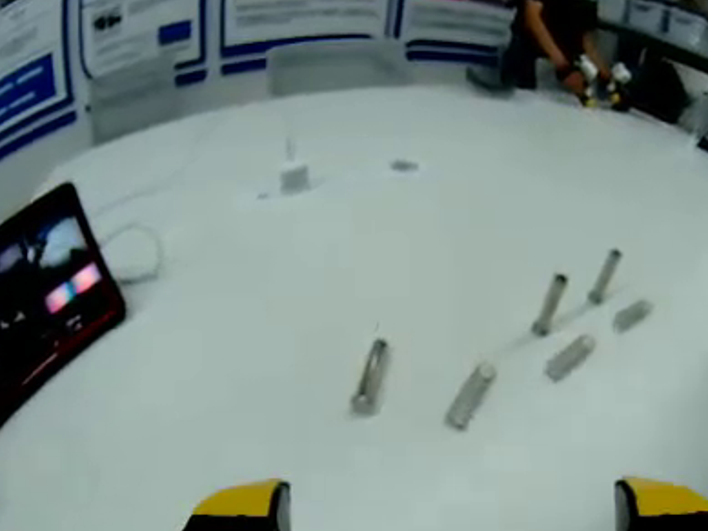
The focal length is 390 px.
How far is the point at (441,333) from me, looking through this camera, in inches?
11.7in
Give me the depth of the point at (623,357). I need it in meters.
0.261m
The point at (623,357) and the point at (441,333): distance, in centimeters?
16.1cm
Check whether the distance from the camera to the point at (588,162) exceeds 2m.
No
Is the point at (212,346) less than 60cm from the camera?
Yes
